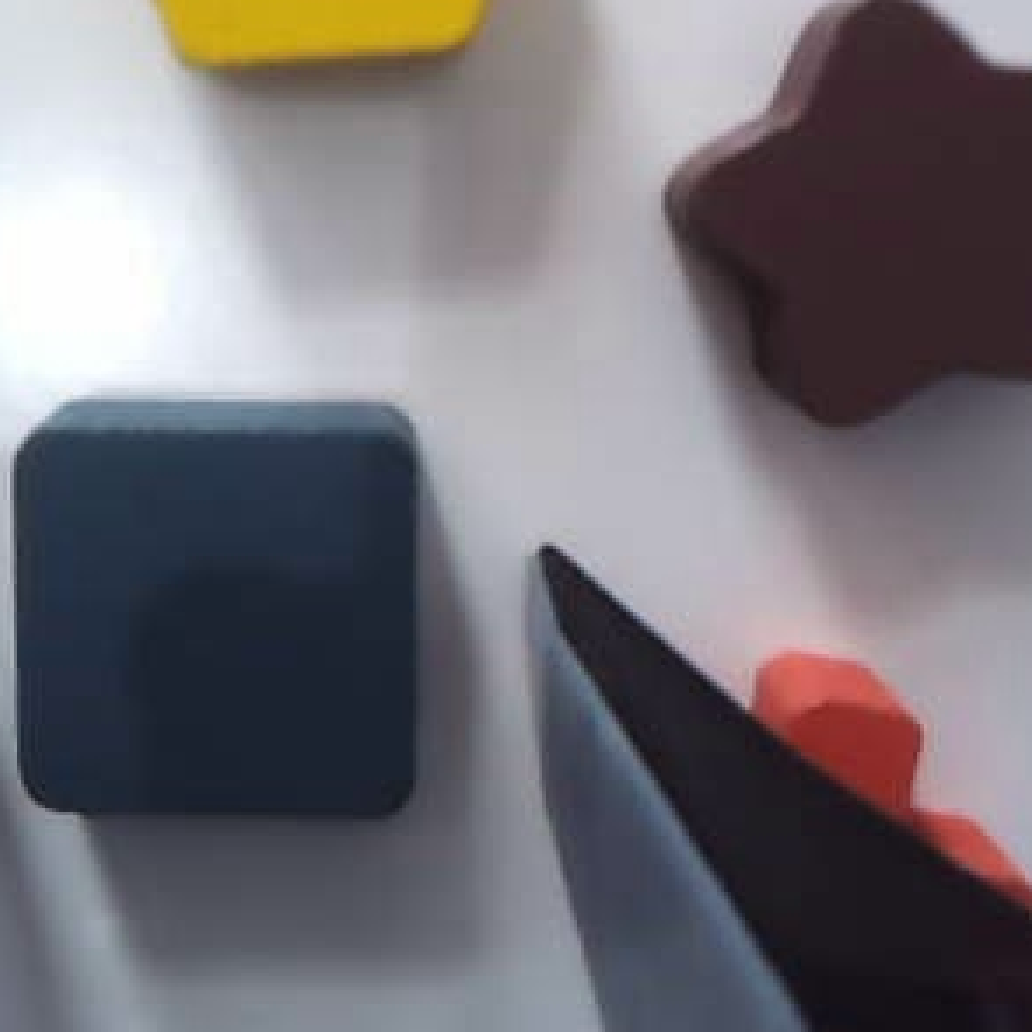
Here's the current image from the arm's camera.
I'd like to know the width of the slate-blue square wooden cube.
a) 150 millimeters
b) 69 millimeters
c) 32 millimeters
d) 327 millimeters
c
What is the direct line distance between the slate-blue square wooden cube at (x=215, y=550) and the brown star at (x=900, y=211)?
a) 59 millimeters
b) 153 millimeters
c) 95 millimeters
a
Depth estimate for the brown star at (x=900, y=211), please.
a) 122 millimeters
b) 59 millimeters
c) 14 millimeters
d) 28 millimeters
a
